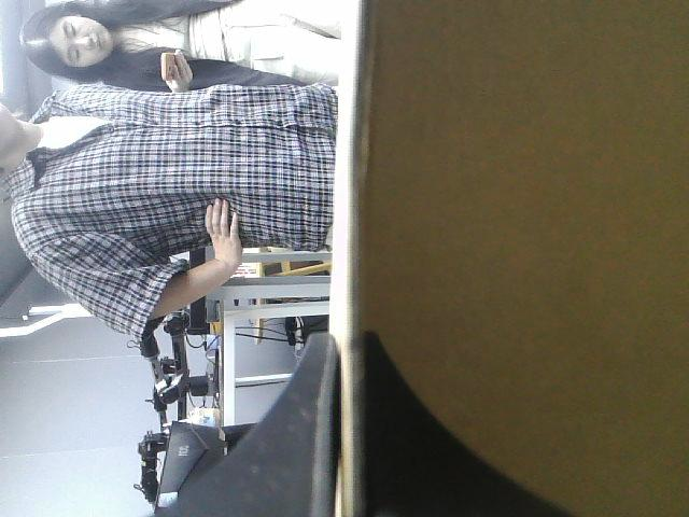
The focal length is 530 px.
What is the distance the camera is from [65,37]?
1.601 metres

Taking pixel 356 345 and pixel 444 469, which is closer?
pixel 444 469

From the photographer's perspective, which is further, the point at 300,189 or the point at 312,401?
the point at 300,189

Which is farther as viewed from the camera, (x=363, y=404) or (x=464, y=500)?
(x=363, y=404)

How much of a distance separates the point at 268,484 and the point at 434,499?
0.065 feet

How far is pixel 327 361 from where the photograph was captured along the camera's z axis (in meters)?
0.100

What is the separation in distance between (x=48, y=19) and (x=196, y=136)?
0.959 meters

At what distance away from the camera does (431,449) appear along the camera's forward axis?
73mm

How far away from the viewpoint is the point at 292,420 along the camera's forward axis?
82 mm

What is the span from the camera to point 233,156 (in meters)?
0.995

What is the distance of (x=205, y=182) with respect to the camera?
0.975 metres

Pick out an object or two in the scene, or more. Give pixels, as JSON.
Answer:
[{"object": "back wall", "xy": [517, 214]}]

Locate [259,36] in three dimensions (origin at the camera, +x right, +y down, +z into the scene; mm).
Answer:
(-265, -649, 1769)

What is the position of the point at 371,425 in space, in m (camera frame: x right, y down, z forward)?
(0.005, 0.029, 0.080)

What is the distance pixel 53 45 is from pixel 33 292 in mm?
1686

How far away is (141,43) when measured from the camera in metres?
1.717

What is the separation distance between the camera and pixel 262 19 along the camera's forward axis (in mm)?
1764

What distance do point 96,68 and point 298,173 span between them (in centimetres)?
102.8
